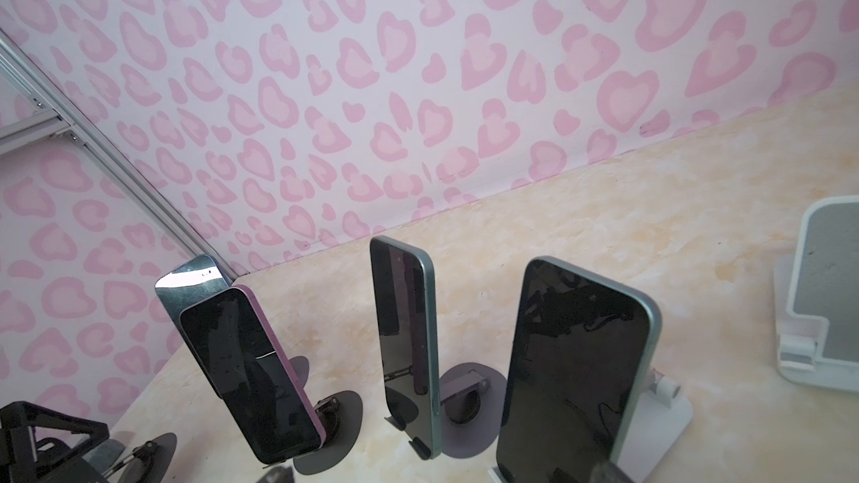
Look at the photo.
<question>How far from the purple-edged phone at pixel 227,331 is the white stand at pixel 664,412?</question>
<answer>331 mm.</answer>
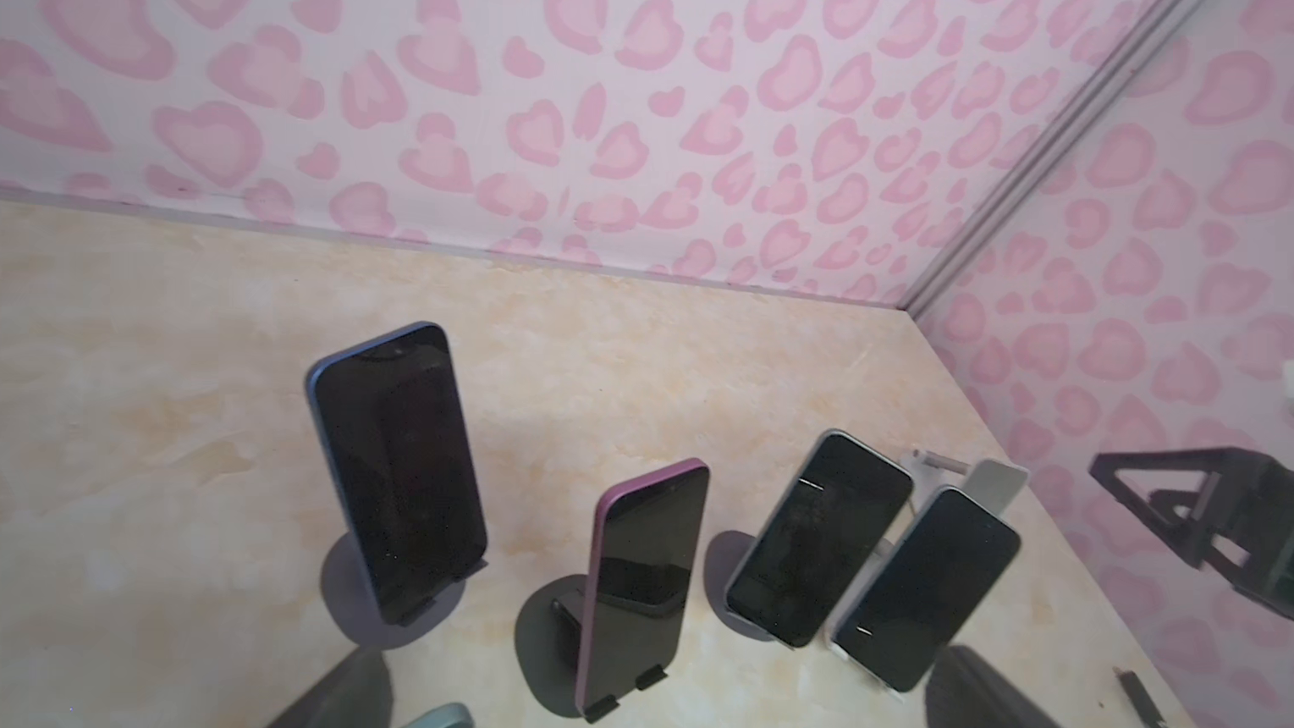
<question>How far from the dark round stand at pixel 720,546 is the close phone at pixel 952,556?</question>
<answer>178 mm.</answer>
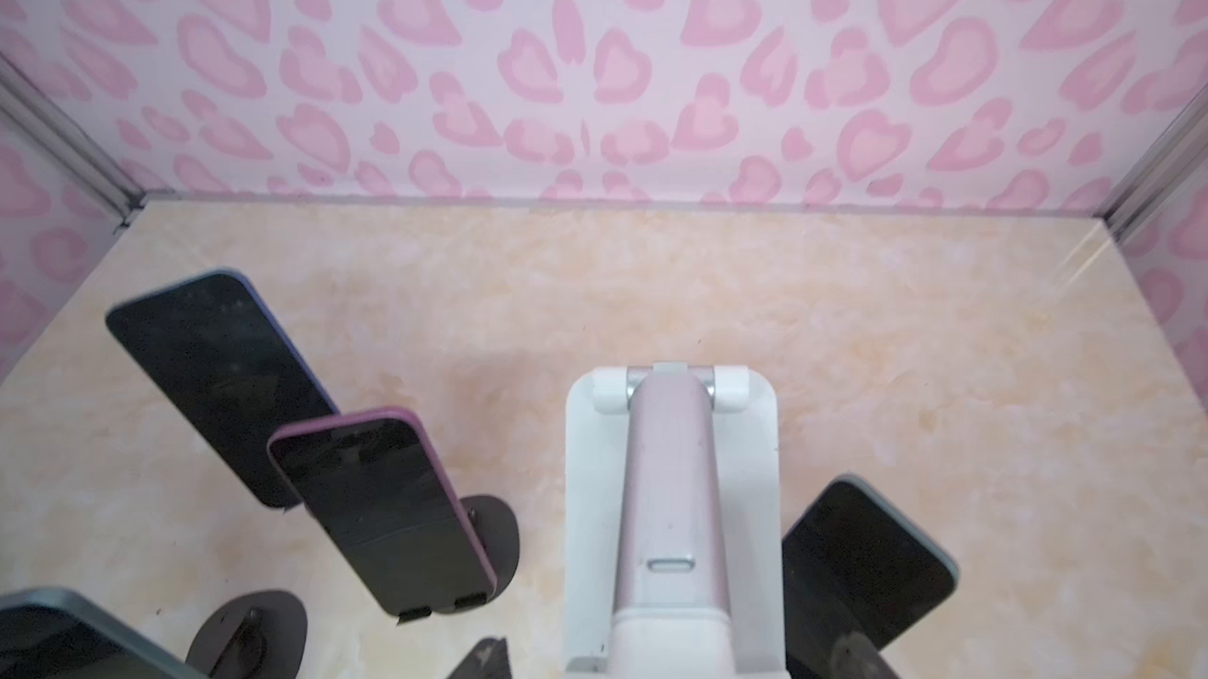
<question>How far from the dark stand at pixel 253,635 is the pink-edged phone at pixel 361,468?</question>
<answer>207 mm.</answer>
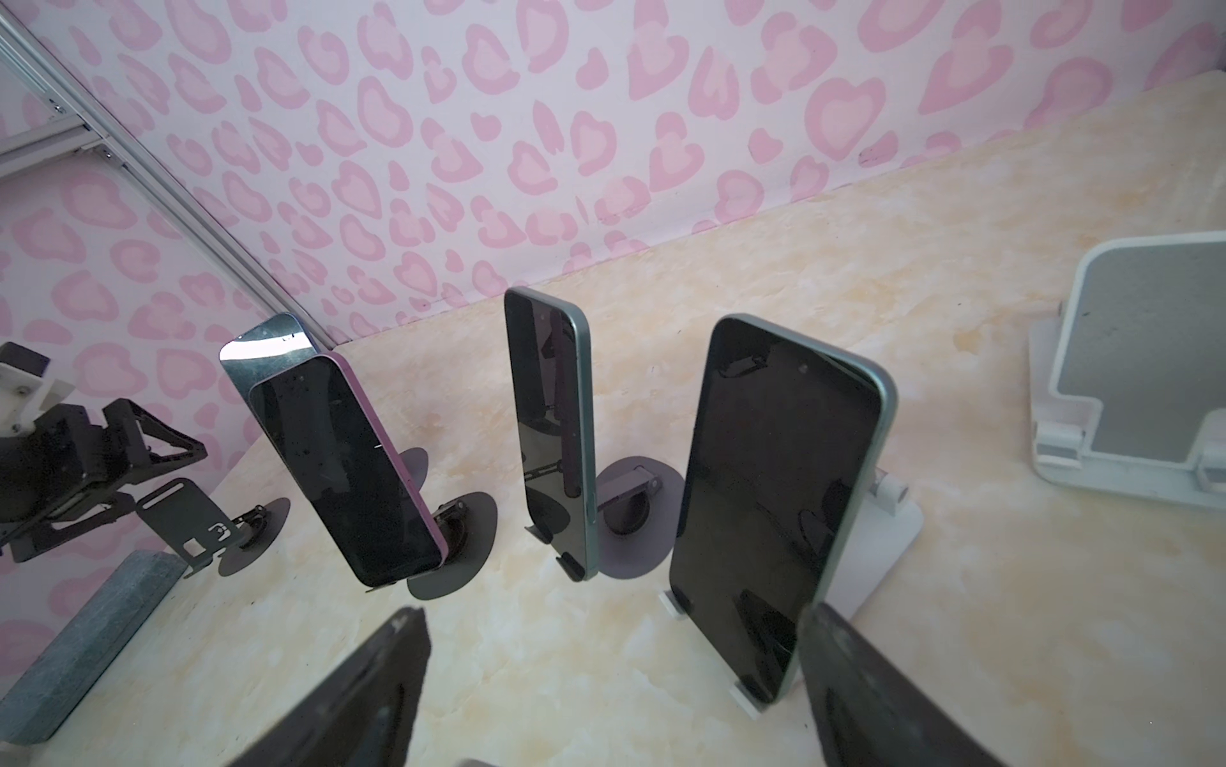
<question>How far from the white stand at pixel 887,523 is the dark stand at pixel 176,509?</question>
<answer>593 mm.</answer>
